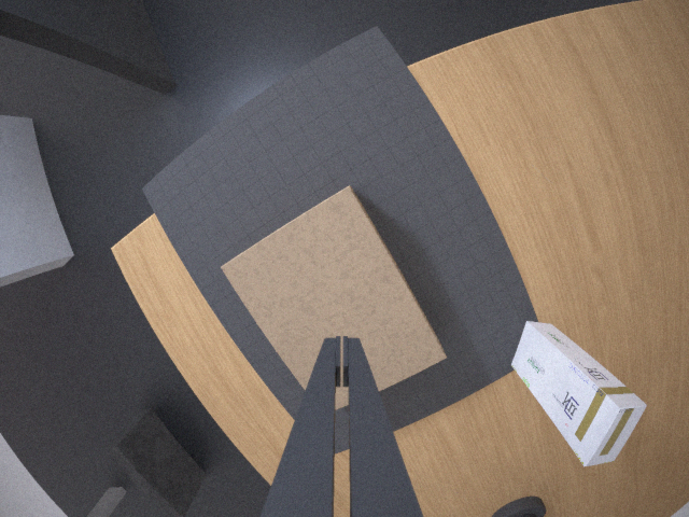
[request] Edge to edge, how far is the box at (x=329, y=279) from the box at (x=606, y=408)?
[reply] about 8 cm
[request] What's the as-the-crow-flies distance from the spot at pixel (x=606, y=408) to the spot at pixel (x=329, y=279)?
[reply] about 22 cm
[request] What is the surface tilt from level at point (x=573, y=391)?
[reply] about 90°
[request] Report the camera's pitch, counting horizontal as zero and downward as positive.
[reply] about 78°
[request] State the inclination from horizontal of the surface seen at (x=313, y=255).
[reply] about 0°
